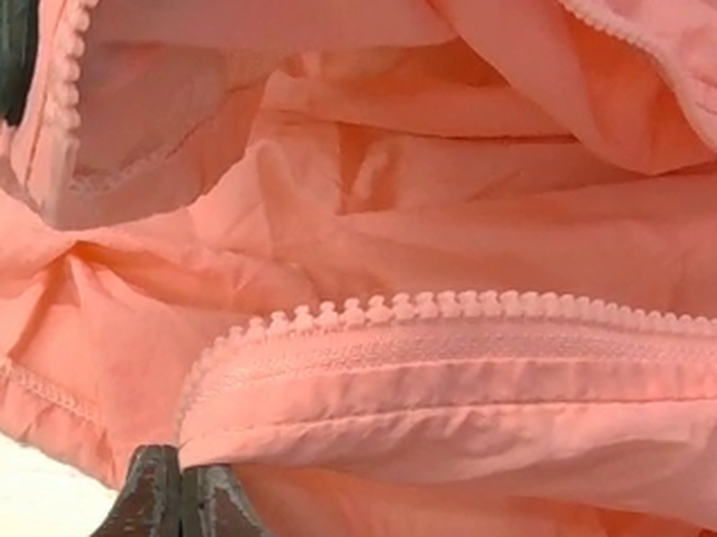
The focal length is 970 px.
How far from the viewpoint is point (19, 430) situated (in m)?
0.293

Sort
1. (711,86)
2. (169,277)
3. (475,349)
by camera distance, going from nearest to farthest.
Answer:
(475,349) → (711,86) → (169,277)

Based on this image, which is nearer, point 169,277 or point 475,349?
point 475,349

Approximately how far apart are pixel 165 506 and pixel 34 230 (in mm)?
216

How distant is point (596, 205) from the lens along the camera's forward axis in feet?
0.957

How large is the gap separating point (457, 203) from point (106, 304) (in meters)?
0.111

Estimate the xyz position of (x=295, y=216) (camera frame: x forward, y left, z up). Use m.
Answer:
(0.316, 0.021, 0.016)

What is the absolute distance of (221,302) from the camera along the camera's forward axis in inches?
11.84

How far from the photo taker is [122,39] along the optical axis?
14.7 cm

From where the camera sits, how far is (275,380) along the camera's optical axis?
0.136 m

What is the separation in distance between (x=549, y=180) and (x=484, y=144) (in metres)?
0.022

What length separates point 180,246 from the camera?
307 millimetres

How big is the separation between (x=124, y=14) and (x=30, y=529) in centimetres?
19.1

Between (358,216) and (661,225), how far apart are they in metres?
0.085

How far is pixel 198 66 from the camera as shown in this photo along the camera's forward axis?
0.167 meters

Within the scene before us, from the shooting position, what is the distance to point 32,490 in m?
0.288

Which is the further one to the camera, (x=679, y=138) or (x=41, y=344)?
(x=41, y=344)

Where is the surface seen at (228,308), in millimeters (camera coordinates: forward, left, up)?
(300, 41, -13)

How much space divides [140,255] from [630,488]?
0.187 m

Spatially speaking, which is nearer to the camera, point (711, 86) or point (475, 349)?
point (475, 349)

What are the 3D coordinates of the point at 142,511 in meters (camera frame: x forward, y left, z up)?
(0.108, 0.025, -0.028)

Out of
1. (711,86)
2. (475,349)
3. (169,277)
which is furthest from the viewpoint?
(169,277)

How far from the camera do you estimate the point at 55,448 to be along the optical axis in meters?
0.290
